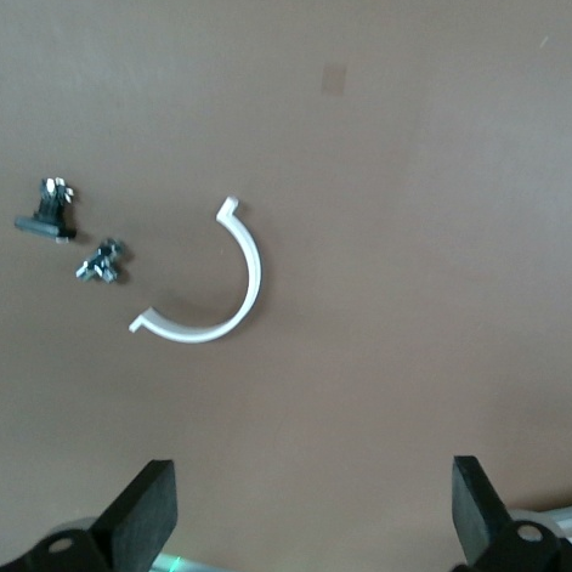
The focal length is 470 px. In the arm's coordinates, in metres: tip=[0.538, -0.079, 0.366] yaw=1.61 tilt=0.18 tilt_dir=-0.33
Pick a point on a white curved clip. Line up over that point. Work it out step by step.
White curved clip: pixel (253, 272)
Going straight down, the gripper lands at: (358, 261)
Offset right in the picture ≈ -0.117 m
Offset up in the picture ≈ -0.009 m
Picture right, in the arm's axes = (cos(yaw), sin(yaw)) = (cos(1.61), sin(1.61)) = (-0.039, 0.999)
Picture up, in the arm's axes = (-sin(yaw), cos(yaw)) = (-0.999, -0.039)
Move = offset right × picture right + offset up × picture up = -0.117 × (-0.039, 0.999) + (-0.009) × (-0.999, -0.039) = (0.014, -0.117) m
Goal = tip + move = (0.538, -0.079) + (0.014, -0.117) = (0.552, -0.196) m
Distance to move = √(0.014² + (-0.117)²) = 0.118 m
Lined up to begin with (within 0.02 m)? 0.118 ≥ 0.02, so no
